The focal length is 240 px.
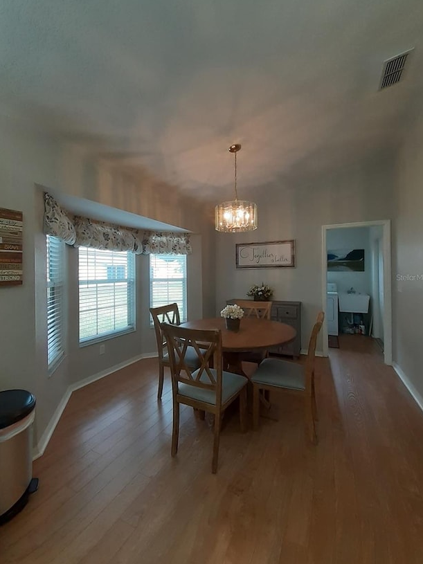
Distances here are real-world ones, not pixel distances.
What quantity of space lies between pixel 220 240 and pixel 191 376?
129 inches

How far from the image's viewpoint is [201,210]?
4.27 meters

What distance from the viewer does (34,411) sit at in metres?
1.68

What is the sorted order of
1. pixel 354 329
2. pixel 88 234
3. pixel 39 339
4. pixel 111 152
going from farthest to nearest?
pixel 354 329 → pixel 88 234 → pixel 111 152 → pixel 39 339

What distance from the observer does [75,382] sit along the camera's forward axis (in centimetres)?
298

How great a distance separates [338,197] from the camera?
3841 millimetres

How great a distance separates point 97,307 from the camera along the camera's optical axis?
337 centimetres

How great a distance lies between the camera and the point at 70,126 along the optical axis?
6.15 feet

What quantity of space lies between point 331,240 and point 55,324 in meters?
5.51

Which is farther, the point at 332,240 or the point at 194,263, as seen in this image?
the point at 332,240

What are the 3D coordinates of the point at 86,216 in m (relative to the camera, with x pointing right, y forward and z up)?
(-1.52, 2.94, 0.80)

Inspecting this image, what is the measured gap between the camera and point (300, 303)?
404 centimetres

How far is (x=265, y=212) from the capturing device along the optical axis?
14.2 feet

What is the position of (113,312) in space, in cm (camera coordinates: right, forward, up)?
(-144, 361, -44)

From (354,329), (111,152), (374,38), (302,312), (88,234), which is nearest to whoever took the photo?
(374,38)

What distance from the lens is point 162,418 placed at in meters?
2.31

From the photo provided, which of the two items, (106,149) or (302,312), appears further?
(302,312)

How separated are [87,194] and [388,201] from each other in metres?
3.95

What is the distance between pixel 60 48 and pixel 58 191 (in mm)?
1036

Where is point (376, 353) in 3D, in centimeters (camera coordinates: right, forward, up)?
(270, 406, -116)

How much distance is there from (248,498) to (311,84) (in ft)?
9.33

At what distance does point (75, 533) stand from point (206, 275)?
3.49 metres

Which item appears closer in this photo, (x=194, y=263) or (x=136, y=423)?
(x=136, y=423)
